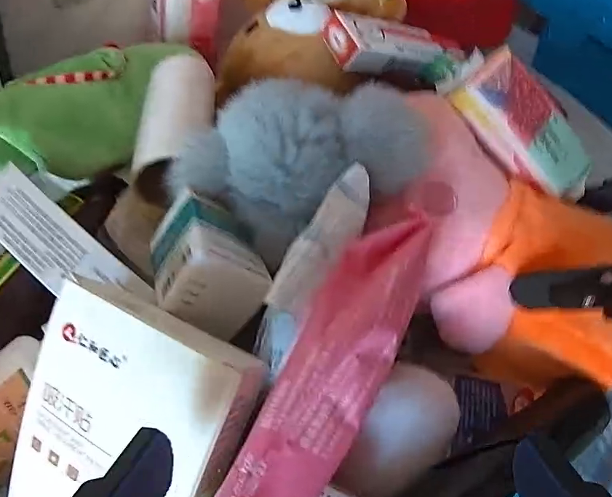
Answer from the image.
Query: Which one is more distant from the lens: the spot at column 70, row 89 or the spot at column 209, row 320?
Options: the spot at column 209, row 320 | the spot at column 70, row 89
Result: the spot at column 70, row 89
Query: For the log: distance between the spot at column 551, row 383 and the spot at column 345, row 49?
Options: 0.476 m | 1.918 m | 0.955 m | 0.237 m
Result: 0.237 m
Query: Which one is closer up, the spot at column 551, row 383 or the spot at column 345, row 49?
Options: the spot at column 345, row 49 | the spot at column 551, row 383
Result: the spot at column 551, row 383
